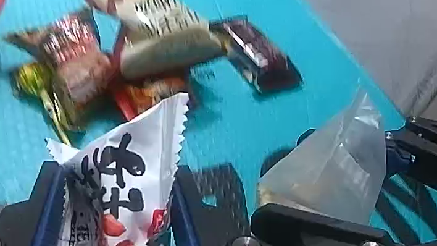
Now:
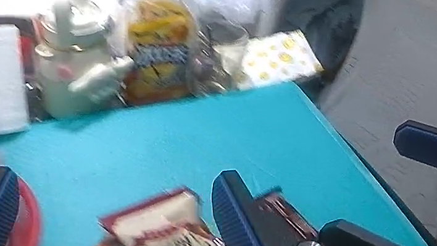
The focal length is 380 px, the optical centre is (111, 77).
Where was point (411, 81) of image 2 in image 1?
out of view
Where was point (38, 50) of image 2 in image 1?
out of view
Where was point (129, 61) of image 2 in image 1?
out of view
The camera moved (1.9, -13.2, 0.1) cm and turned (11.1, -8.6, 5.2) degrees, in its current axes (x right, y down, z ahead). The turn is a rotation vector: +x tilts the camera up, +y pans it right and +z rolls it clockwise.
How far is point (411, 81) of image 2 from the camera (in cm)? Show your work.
Same point in image 1: out of view, so can't triangulate
Depth ≈ 55.8 cm
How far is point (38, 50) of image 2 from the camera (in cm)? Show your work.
Same point in image 1: out of view, so can't triangulate
Depth ≈ 47.3 cm
